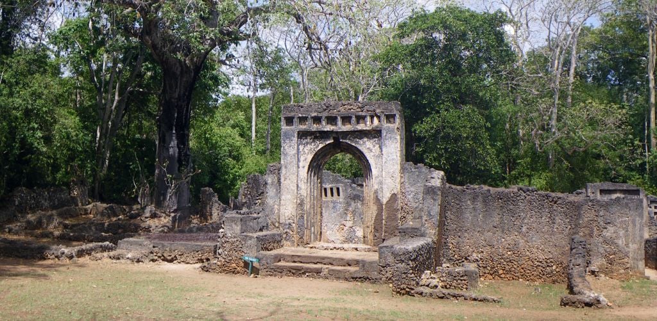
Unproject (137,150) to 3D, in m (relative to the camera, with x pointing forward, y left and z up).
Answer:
(32.84, 9.34, 0.49)

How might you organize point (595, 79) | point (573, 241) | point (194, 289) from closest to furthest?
point (194, 289), point (573, 241), point (595, 79)

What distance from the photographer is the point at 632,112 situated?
113 ft

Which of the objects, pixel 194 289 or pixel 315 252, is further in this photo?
pixel 315 252

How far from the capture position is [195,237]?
64.0ft

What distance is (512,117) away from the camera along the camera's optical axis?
3338 cm

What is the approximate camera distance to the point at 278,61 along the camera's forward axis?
25.5 metres

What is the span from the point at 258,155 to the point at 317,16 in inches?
618

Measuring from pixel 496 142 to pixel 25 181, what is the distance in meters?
20.4

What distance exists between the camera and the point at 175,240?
60.2 feet

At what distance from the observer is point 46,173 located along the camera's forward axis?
27578 mm

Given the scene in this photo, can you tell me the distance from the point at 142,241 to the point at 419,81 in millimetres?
15166

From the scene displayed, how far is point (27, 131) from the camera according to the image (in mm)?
25125

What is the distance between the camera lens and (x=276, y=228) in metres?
17.6

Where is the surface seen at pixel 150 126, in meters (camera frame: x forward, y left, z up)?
(33.94, 9.00, 1.70)

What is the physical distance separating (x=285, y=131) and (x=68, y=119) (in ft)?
42.2

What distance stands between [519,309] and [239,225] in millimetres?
6634

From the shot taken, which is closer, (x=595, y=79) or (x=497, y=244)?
(x=497, y=244)

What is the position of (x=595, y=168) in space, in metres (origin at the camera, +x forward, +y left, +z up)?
(32.22, -12.80, -0.38)

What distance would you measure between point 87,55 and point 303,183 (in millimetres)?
15653

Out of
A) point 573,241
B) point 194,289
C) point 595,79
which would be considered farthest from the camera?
point 595,79

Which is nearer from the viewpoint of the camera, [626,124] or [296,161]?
[296,161]

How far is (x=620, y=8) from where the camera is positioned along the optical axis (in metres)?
35.8
